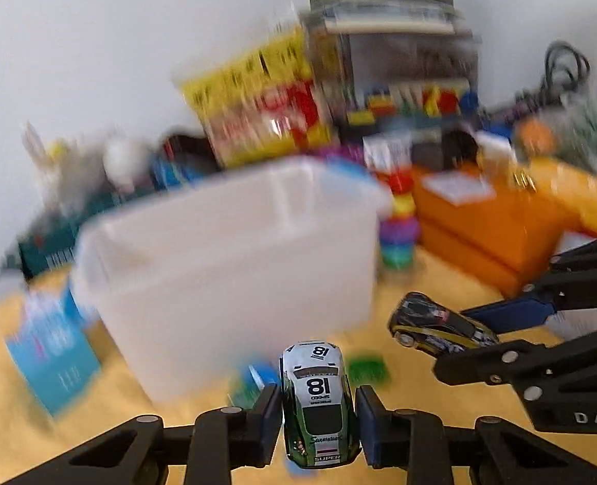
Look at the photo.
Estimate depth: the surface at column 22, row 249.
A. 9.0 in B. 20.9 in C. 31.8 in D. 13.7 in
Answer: B
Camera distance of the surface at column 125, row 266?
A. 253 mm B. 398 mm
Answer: B
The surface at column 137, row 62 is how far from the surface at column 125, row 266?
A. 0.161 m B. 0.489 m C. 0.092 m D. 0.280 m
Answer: B
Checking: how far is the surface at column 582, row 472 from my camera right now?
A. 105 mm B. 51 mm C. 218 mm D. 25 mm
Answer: B
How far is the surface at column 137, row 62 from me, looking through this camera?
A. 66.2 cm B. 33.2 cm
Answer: A
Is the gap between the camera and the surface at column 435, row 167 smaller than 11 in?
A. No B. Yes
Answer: A
